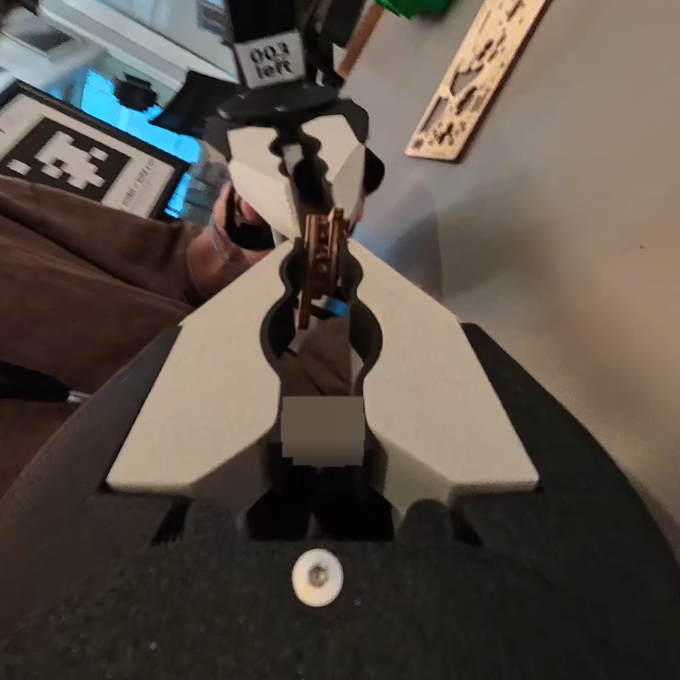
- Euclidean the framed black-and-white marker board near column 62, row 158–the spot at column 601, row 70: 747 millimeters.
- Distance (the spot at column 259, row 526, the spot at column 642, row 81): 274 millimeters.
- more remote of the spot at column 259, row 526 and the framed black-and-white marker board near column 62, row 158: The framed black-and-white marker board near column 62, row 158.
